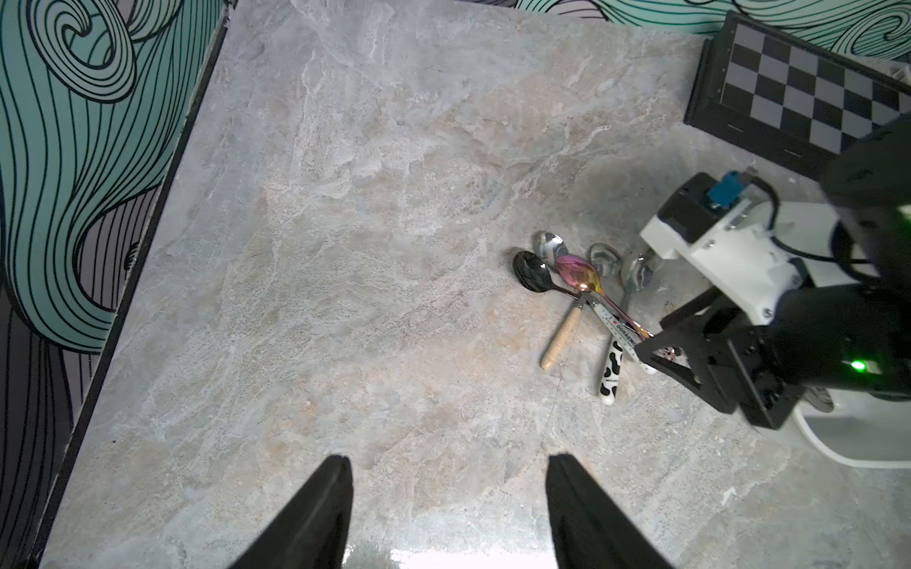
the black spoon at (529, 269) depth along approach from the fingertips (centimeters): 26.2
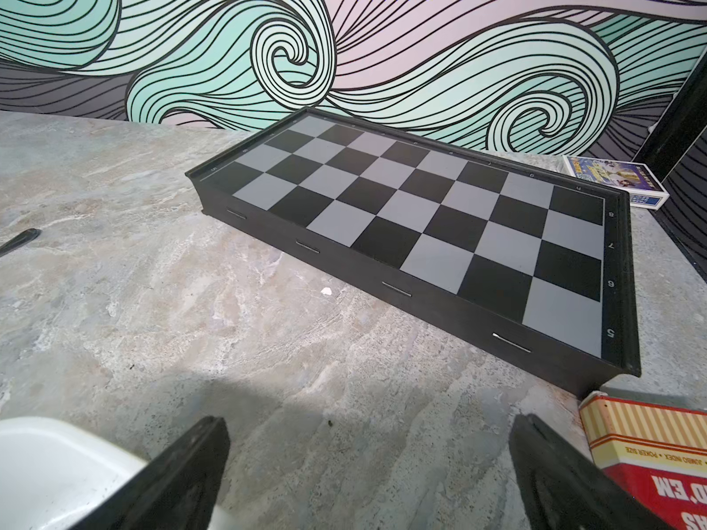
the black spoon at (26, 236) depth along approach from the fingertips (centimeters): 17.8
